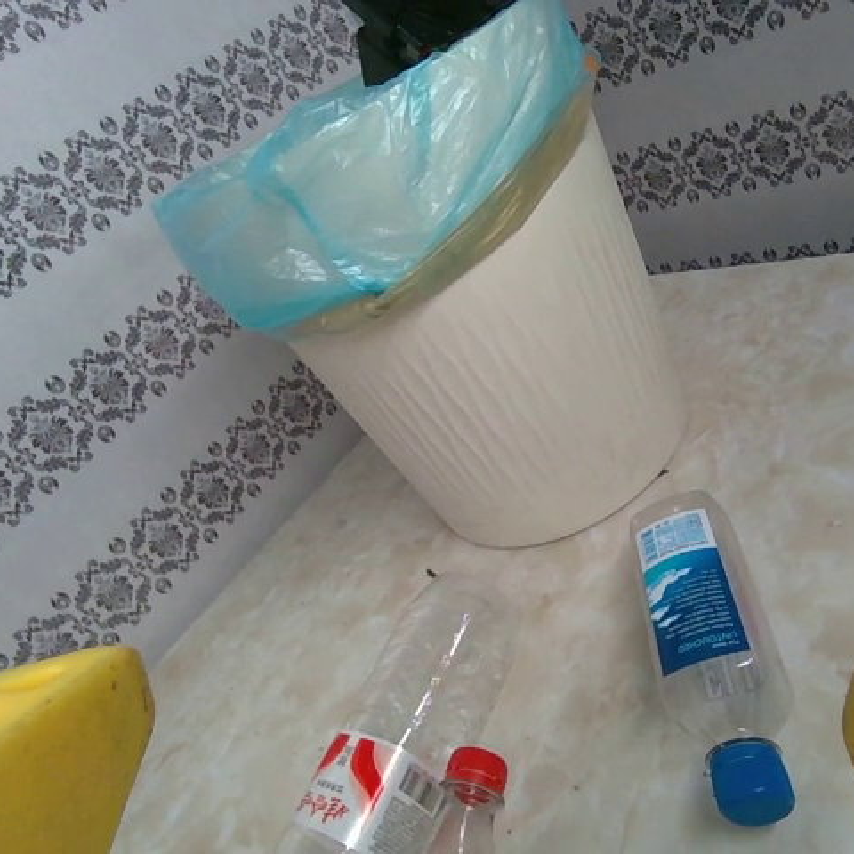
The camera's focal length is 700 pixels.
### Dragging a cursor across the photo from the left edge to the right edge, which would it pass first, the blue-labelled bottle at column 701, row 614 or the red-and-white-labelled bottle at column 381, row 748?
the red-and-white-labelled bottle

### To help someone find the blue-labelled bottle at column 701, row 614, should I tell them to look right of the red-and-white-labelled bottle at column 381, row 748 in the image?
yes

